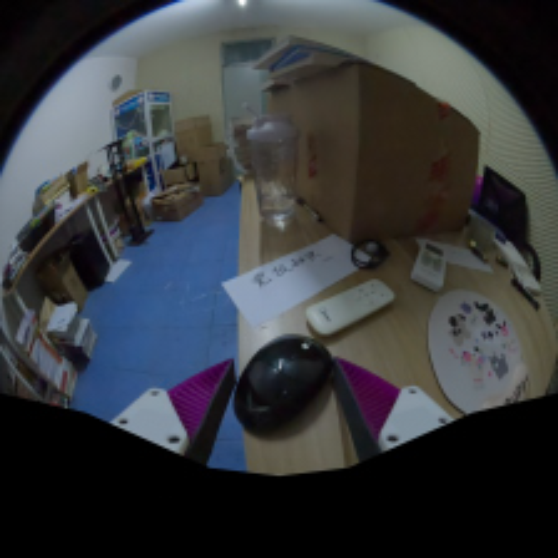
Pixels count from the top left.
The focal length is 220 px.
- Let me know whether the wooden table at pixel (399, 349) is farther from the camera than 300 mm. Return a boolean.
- False
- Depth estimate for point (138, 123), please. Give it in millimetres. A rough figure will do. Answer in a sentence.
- Measured from the camera, point (138, 123) is 1850 mm away.
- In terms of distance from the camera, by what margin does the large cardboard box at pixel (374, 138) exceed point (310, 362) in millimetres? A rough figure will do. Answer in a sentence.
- The difference in camera distance, the large cardboard box at pixel (374, 138) minus point (310, 362), is 85 mm.
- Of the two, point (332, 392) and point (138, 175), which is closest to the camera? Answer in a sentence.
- Between point (332, 392) and point (138, 175), the one closer to the camera is point (332, 392).
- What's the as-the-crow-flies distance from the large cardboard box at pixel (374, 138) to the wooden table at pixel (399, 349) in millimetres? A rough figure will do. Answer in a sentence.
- The large cardboard box at pixel (374, 138) and the wooden table at pixel (399, 349) are 283 mm apart.
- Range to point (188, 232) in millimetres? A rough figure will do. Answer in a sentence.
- From where the picture was taken, point (188, 232) is about 2046 mm away.
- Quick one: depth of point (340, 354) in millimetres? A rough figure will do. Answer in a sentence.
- Along the camera's viewing axis, point (340, 354) is 212 mm out.
